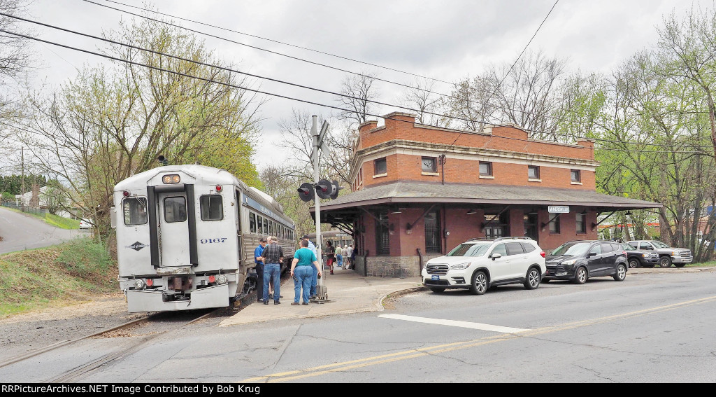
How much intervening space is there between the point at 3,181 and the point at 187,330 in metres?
67.9

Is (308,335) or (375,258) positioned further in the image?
(375,258)

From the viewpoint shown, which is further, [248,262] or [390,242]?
[390,242]

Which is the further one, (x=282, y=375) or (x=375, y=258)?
(x=375, y=258)

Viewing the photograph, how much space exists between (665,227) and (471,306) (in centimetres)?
3224

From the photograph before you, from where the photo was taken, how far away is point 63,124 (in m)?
20.1

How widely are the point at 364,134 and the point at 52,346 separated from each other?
18.1 m

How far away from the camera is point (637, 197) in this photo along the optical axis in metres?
35.9

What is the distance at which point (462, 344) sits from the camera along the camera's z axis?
24.6 feet

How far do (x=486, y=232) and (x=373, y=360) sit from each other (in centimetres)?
1909

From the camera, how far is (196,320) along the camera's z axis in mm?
11078

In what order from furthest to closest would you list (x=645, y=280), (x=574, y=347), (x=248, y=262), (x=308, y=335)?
(x=645, y=280) → (x=248, y=262) → (x=308, y=335) → (x=574, y=347)

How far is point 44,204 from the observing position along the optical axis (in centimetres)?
5662

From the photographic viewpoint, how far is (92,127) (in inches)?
800

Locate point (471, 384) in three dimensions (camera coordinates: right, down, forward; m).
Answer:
(1.18, 1.93, 5.32)

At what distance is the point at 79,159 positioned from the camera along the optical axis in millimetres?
20984

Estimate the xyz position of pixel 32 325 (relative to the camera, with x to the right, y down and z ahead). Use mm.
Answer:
(-7182, 2793, 11289)

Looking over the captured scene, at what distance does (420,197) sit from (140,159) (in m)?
12.2

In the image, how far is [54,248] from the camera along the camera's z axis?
19953 mm

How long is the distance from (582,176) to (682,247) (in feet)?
30.9

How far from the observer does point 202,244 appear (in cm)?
1131

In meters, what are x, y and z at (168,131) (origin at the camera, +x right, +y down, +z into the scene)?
(-8.02, -2.81, 21.61)

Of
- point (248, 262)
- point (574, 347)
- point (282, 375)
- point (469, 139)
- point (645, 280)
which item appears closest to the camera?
point (282, 375)
